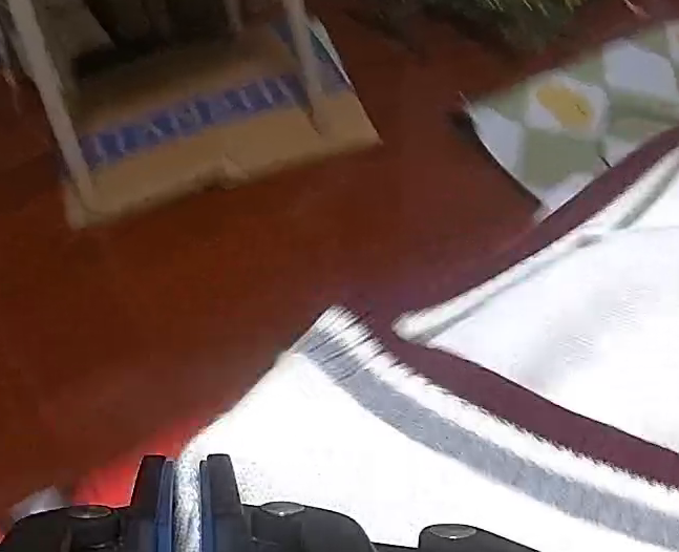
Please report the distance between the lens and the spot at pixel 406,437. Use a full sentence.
Along the camera's viewing axis, the spot at pixel 406,437 is 7.2 in out.
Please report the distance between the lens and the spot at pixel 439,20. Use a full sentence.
Along the camera's viewing axis, the spot at pixel 439,20 is 53.0 in out.
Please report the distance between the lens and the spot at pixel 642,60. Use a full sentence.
Along the camera's viewing axis, the spot at pixel 642,60 is 47.5 in out.
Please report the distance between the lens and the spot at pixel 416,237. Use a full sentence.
Along the camera's viewing axis, the spot at pixel 416,237 is 39.8 in out.
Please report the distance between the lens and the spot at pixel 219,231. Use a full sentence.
Along the camera's viewing axis, the spot at pixel 219,231 is 41.0 in out.
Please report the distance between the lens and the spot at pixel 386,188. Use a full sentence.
Along the camera's viewing axis, the spot at pixel 386,188 is 42.2 in out.
